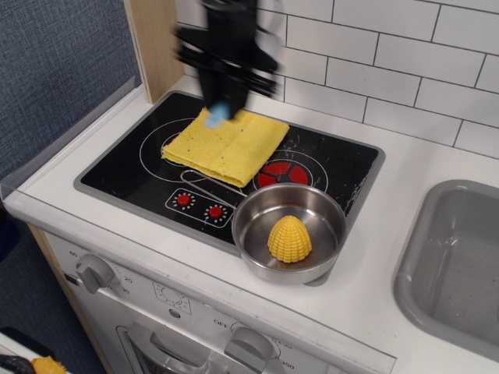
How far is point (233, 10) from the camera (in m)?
0.358
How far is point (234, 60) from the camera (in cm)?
39.3
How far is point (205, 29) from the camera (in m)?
0.385
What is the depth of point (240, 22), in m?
0.377
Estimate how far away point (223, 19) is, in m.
0.369
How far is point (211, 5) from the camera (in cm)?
36.1
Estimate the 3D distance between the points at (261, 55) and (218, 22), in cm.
4.7
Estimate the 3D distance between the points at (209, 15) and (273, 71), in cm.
6.7
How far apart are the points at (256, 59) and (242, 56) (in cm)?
1.2
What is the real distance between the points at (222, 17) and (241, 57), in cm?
4.4
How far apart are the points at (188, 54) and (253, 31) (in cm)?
6.2
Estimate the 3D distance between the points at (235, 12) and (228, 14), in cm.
0.5
